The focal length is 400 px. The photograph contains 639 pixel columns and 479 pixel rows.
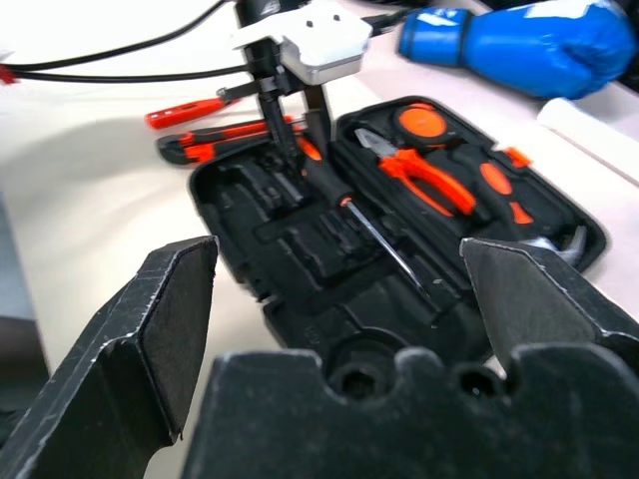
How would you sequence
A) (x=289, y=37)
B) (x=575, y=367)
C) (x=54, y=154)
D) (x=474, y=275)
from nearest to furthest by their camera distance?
(x=575, y=367) → (x=474, y=275) → (x=289, y=37) → (x=54, y=154)

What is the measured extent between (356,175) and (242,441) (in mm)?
312

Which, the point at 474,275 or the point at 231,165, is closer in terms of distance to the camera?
the point at 474,275

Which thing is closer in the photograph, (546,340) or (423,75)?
(546,340)

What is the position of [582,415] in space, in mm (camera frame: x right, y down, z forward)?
(30, 20, 44)

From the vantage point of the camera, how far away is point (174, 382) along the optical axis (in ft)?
0.22

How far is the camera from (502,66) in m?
0.47

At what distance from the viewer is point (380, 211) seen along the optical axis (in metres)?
0.32

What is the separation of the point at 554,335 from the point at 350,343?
19.2cm

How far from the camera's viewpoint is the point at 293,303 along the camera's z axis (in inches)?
10.41

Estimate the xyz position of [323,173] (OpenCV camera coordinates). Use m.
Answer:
(0.007, -0.052, 0.318)

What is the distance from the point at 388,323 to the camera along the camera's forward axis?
0.855 ft

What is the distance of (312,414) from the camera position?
1.74 inches

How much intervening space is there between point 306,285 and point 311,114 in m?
0.14

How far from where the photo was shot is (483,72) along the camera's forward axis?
1.626 ft

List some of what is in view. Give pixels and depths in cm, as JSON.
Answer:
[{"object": "round orange tape measure", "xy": [425, 122], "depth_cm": 39.5}]

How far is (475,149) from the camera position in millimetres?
373

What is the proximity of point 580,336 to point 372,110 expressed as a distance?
0.37m
